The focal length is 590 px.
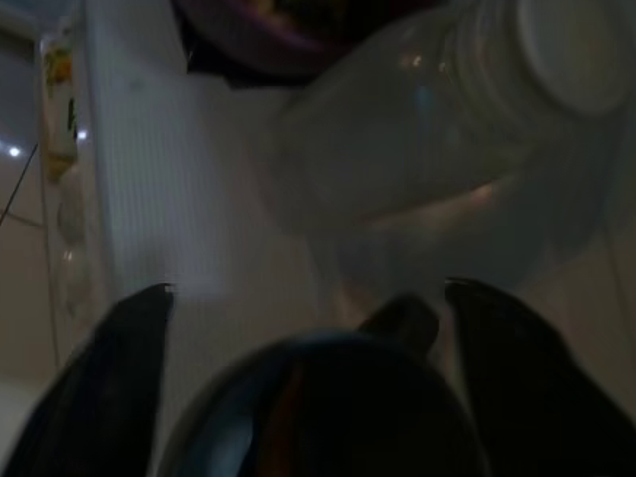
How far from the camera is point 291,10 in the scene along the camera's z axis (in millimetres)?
309

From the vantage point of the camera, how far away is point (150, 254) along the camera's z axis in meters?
0.262

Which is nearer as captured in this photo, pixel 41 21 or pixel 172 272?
pixel 172 272

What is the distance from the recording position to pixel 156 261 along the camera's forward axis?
0.860ft

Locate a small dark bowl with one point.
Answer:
(324, 451)

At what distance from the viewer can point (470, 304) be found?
102 millimetres

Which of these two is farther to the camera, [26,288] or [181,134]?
[26,288]

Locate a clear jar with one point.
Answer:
(477, 99)

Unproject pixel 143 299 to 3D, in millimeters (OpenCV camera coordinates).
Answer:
(-30, 10, 100)

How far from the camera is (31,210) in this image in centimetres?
78.3

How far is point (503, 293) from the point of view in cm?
10.2

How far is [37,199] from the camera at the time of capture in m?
0.789

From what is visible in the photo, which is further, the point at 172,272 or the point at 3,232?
the point at 3,232

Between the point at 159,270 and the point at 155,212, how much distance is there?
0.089 ft

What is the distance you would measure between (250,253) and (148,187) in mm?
58

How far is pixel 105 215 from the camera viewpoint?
10.06 inches

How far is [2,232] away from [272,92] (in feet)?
1.996

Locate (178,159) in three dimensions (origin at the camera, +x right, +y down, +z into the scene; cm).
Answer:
(-6.7, -3.8, 27.7)

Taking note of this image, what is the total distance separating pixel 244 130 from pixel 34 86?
65.5 cm
